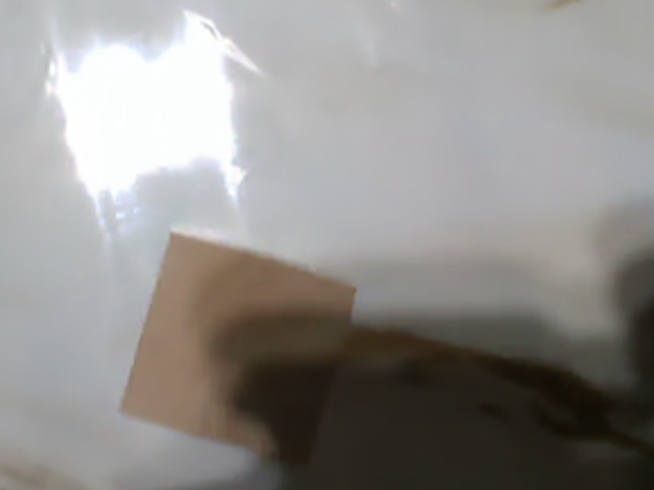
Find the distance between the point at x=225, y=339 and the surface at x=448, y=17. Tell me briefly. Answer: Somewhere around 0.12m.
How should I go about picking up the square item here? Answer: Grip it gently by two opposite edges and lift it slowly off the smooth surface.
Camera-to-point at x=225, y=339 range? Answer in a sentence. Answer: It's 0.26m away.
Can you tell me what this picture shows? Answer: A plain, flat-looking brownish square lies on a shiny whitish surface, with a bright glare at the upper left and a dark shadow across the lower right.
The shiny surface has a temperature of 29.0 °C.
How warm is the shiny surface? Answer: The shiny surface is at 29.0 °C.
